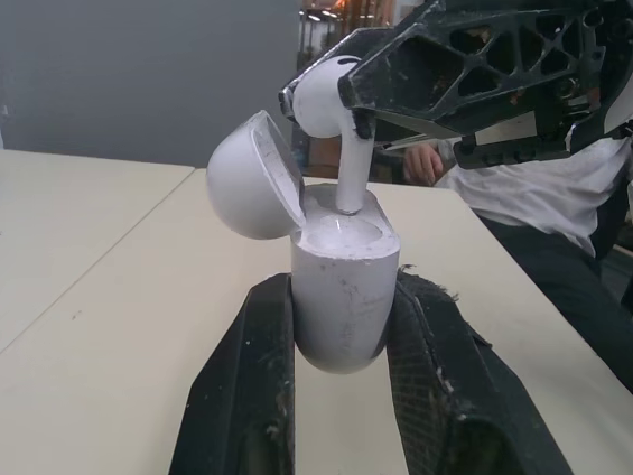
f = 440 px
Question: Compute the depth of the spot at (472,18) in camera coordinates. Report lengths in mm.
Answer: 80 mm

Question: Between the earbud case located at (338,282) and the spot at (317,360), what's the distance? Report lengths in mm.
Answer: 19 mm

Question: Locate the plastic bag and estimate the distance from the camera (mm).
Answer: not visible

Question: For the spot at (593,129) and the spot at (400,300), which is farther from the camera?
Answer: the spot at (593,129)

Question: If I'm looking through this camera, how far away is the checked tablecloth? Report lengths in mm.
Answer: no checked tablecloth visible

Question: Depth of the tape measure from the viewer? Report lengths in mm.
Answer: not in the image

